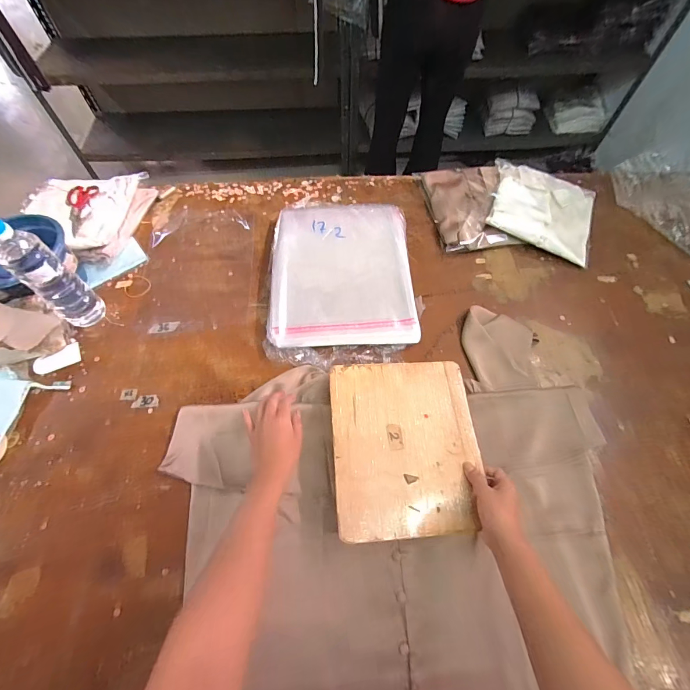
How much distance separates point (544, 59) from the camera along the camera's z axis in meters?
1.64

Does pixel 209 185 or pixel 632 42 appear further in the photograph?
pixel 632 42

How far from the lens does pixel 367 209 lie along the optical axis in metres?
0.88

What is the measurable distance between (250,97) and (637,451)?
2.07 metres

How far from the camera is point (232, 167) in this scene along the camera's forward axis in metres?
1.99

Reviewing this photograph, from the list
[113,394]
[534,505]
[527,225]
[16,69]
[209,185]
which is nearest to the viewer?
[534,505]

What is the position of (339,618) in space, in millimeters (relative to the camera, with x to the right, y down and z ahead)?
(-8, 416, 525)

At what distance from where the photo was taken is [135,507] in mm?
601

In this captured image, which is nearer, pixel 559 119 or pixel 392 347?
pixel 392 347

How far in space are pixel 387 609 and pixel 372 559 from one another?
68mm

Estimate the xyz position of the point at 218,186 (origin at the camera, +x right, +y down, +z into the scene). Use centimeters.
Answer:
(-35.7, -44.8, 97.5)

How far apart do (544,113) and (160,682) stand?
247.0 cm

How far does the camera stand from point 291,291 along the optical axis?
29.47 inches

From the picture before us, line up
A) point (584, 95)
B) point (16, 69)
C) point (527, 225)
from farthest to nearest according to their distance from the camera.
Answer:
point (584, 95) > point (16, 69) > point (527, 225)

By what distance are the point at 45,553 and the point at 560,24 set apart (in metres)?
2.49

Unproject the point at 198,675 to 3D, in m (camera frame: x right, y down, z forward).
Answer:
(-0.121, 0.273, 0.286)

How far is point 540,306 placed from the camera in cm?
78.7

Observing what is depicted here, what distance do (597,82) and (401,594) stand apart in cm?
236.8

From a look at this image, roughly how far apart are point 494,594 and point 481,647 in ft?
0.24

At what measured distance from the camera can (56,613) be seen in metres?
0.52

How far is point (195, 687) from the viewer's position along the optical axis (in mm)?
279

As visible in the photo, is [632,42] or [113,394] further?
[632,42]

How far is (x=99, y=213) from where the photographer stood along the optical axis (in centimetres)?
84.3
